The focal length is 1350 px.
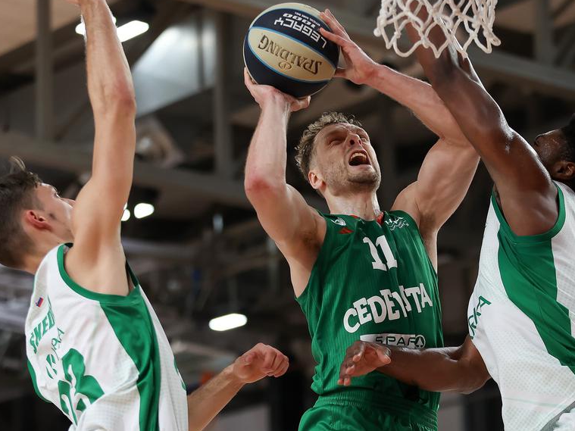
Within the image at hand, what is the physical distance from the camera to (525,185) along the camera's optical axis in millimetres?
4992

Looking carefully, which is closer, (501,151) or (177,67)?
(501,151)

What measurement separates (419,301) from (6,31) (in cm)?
1200

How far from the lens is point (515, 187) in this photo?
499cm

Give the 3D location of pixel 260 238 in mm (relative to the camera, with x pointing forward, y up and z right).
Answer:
(20667, -348, -417)

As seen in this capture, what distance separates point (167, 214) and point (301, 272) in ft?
54.0

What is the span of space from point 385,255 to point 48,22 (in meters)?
8.51

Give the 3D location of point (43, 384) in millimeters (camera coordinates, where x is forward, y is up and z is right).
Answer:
(5021, -627, -905)

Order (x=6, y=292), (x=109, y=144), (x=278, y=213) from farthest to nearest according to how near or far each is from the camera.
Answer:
(x=6, y=292)
(x=278, y=213)
(x=109, y=144)

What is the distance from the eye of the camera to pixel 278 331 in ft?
70.9

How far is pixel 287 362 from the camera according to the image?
18.2 feet

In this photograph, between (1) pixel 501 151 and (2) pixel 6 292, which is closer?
(1) pixel 501 151

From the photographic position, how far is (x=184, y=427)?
478 cm

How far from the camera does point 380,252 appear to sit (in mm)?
5789

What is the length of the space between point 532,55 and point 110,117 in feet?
42.6

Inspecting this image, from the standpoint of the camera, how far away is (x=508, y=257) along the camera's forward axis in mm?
5092

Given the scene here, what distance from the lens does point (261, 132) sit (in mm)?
5527

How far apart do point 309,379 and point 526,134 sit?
300 inches

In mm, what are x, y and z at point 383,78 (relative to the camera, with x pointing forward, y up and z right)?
(5761, 587, 412)

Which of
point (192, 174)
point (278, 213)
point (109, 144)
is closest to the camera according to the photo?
point (109, 144)

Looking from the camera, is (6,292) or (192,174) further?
(6,292)

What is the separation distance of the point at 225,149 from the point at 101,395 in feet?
33.8

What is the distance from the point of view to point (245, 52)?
19.3 feet
